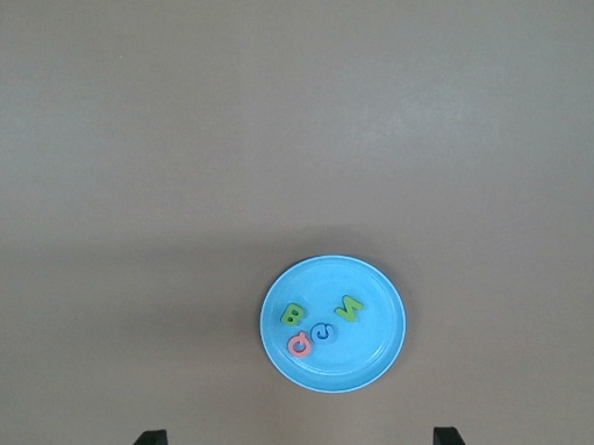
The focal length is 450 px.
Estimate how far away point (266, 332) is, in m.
0.619
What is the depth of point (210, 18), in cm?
55.2
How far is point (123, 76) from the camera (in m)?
0.568
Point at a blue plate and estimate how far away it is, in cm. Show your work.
Pixel: (331, 314)
Endpoints: (260, 324), (405, 324)
Size in pixels = 405 − 260 = 145 px
Actual size ≈ 19.7 cm
Depth = focal length × actual size ÷ size in pixels = 450 × 19.7 ÷ 145 = 61.1 cm
